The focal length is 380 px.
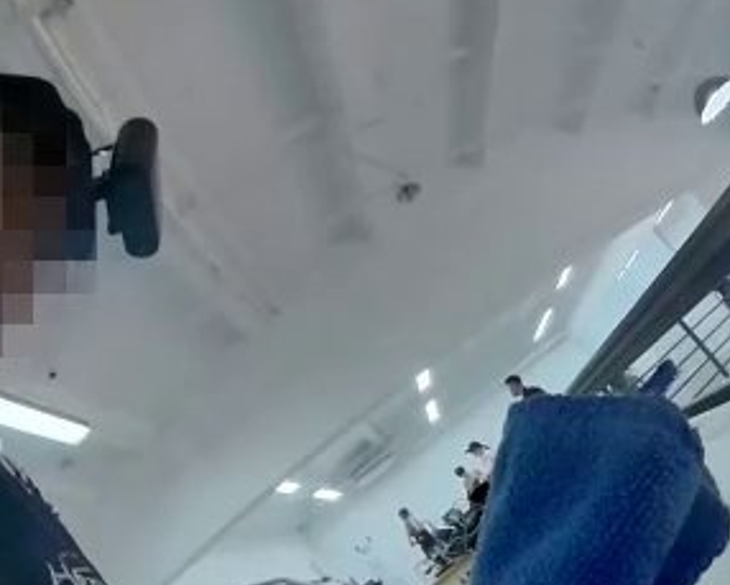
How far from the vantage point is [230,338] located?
3.778 meters

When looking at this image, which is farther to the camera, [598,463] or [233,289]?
[233,289]

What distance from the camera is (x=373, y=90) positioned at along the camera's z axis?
123.92 inches

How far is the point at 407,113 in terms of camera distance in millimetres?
3425

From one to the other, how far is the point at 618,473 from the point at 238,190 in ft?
10.686

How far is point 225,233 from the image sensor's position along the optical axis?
319.7cm

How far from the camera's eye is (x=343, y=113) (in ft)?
10.330

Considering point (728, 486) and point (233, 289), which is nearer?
point (728, 486)

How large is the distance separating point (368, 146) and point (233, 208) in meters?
1.176

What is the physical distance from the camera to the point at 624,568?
0.169 feet

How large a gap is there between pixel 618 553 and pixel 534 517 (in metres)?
0.022

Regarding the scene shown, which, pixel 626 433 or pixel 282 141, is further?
pixel 282 141

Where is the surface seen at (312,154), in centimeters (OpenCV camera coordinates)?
(-42.5, -105.9, 323.8)

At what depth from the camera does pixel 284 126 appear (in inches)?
117.22

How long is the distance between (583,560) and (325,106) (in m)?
3.328

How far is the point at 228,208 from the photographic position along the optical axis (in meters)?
3.099

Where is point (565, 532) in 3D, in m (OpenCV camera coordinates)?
(0.040, 0.050, 0.063)

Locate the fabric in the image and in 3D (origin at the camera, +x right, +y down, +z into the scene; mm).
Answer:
[573,545], at (41, 51, 59)
